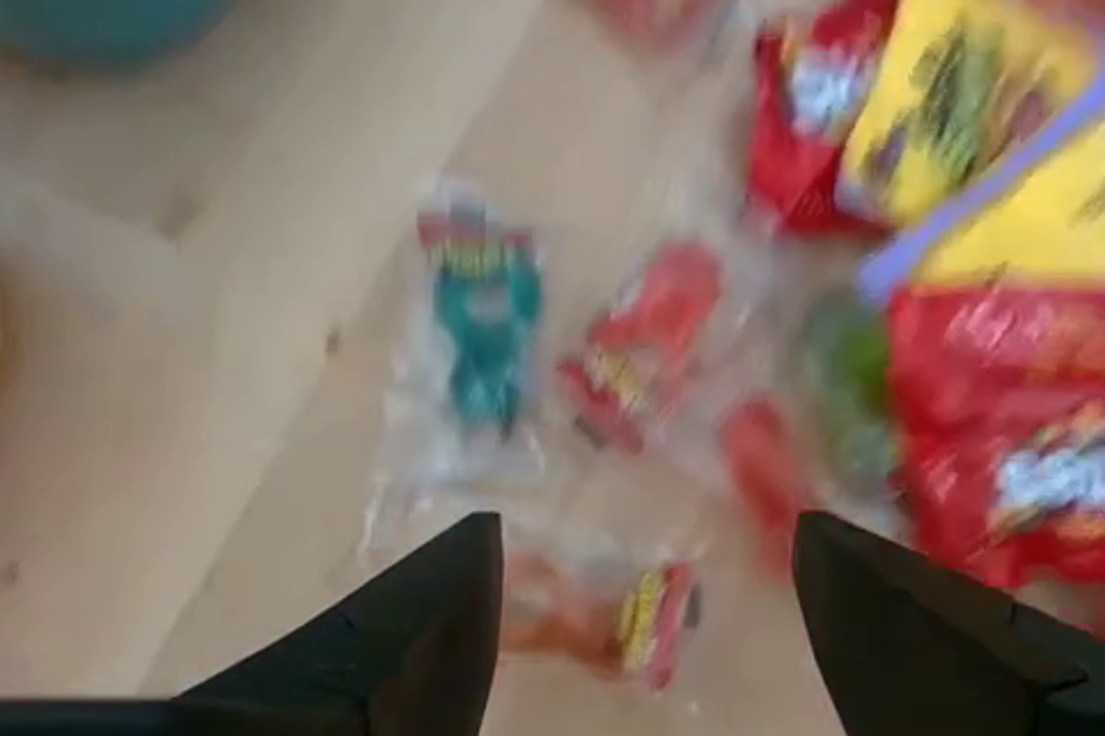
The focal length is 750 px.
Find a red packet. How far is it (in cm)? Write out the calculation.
Location: (1046, 377)
Endpoints: (1053, 290), (1053, 569)
Size in the image = 569 - 290 = 279 px
Actual size ≈ 6.4 cm
Depth = focal length · actual size / size in the image = 750 · 6.4 / 279 = 17.2 cm
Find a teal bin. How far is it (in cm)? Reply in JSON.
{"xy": [104, 35], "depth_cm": 16.9}
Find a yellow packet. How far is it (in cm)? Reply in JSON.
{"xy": [984, 65], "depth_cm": 18.2}
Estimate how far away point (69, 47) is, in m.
0.17
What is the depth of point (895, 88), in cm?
17.8
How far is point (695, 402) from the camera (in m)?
0.17
